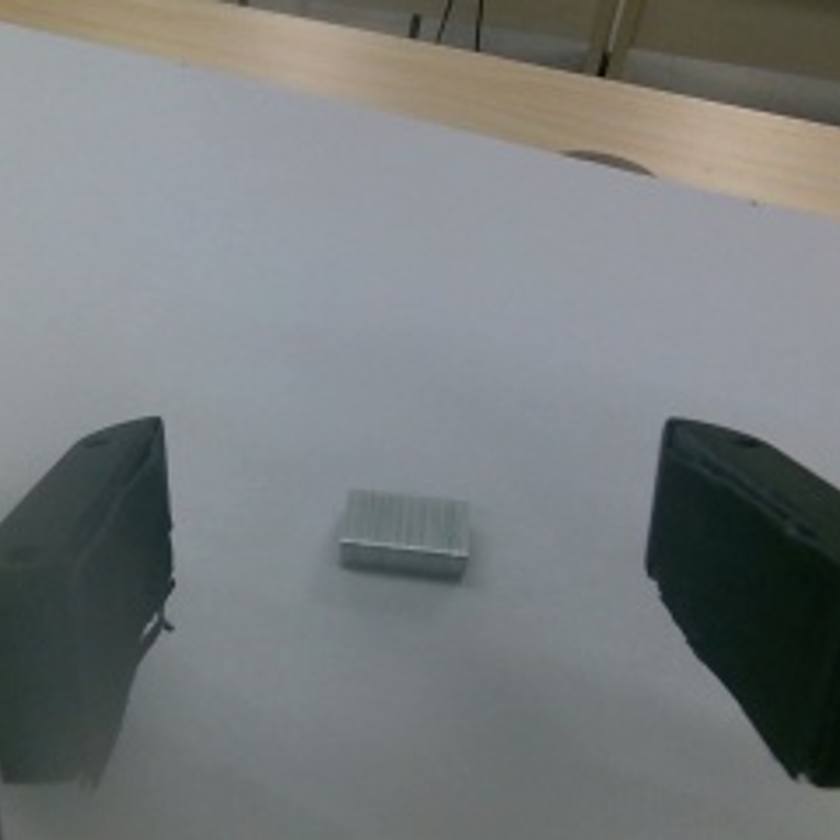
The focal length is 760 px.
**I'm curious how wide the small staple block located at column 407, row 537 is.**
About 1.4 centimeters.

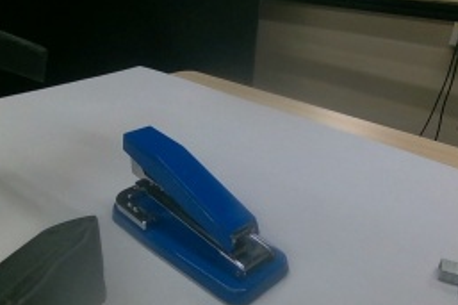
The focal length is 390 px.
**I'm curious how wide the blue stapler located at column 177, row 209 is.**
About 5.9 centimeters.

